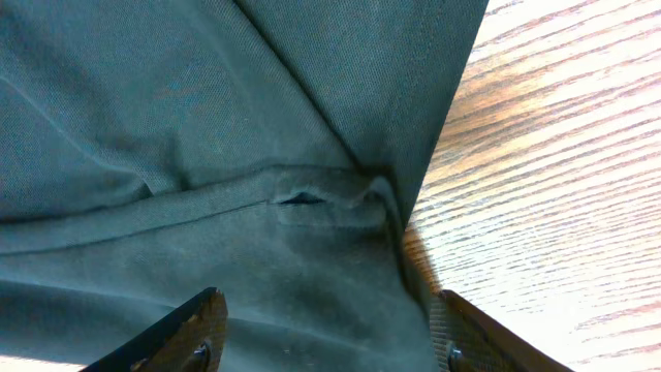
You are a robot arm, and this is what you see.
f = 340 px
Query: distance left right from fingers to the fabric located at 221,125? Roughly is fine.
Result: left by 2 inches
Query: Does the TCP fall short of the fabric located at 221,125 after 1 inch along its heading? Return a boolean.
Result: true
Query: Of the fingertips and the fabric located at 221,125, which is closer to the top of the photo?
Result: the fabric located at 221,125
